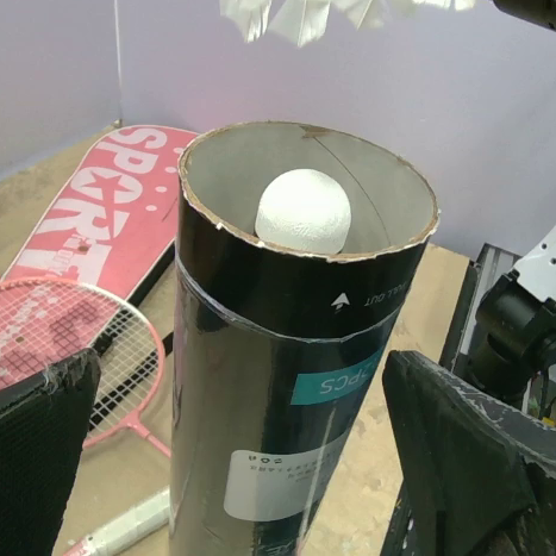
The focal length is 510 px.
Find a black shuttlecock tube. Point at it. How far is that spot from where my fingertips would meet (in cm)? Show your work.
Where the fingertips would meet: at (253, 361), depth ≈ 14.8 cm
Black shuttlecock tube: at (285, 320), depth ≈ 12.2 cm
Forward = object depth - fingertip depth = 12.2 - 14.8 = -2.6 cm
Right of the fingertips ≈ 0.9 cm
Down from the fingertips ≈ -1.4 cm
Total distance = sqrt(forward^2 + right^2 + down^2) = sqrt((-2.6)^2 + 0.9^2 + (-1.4)^2) = 3.1 cm
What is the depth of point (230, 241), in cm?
11.5
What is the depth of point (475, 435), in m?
0.094
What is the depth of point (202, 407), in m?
0.154
